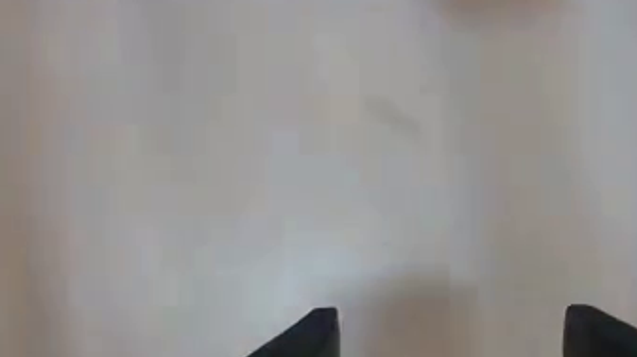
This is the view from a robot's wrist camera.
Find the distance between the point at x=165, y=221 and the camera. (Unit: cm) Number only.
20.8

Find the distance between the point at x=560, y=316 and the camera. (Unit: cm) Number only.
16.7

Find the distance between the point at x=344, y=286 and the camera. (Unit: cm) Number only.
18.8

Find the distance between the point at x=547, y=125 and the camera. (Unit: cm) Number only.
17.5

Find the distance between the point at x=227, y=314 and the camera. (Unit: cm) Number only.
19.8

